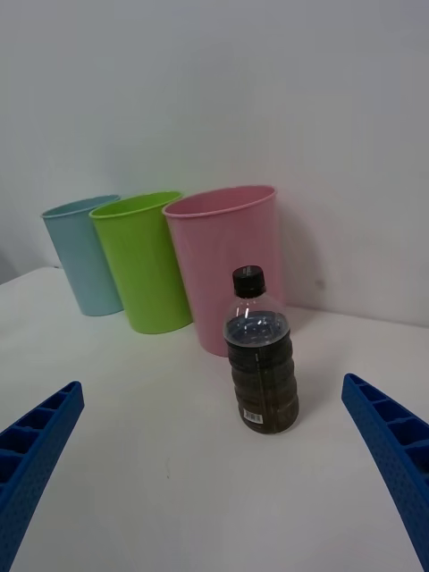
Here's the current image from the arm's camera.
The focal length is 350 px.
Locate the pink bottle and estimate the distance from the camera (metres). There isn't a pink bottle in this view.
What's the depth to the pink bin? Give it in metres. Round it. 0.45 m
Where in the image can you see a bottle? (x=261, y=353)
